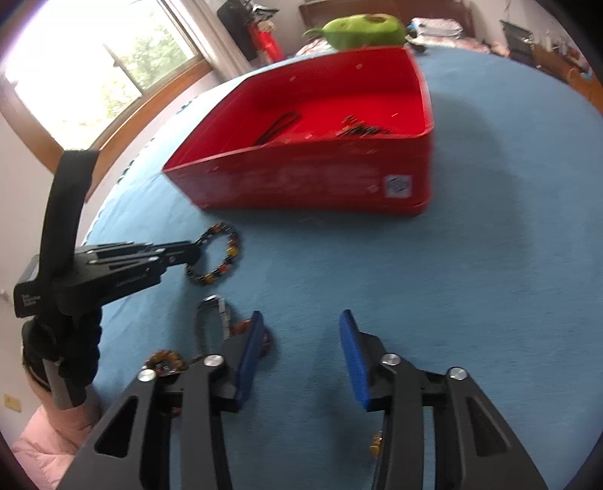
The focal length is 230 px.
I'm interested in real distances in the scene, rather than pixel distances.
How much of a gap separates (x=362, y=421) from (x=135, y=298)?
0.271 metres

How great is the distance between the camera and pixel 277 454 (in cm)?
11.0

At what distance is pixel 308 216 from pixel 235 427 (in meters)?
0.172

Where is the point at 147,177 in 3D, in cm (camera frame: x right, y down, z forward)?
(-33.1, -17.3, 40.1)

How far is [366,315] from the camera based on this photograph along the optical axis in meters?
0.136

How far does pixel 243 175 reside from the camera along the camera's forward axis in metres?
0.170

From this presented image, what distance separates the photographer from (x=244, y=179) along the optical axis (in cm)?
17.5

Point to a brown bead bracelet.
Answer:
[165,362]

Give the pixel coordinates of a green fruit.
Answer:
(361, 29)

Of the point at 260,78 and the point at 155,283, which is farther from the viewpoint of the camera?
the point at 260,78

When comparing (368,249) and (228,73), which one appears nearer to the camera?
(368,249)

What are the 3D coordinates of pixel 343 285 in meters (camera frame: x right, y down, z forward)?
(0.028, 0.018, 0.150)

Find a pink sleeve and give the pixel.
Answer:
(49, 433)

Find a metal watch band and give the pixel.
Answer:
(214,316)

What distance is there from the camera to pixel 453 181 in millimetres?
152

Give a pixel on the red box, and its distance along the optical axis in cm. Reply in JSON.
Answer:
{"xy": [320, 176], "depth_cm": 14.8}

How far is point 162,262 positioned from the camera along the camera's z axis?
159mm

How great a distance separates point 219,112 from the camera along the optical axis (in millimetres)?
257

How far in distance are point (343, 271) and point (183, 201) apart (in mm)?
237

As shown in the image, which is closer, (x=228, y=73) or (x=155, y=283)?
(x=155, y=283)

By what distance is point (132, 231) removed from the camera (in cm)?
30.6

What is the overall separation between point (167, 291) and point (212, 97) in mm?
646
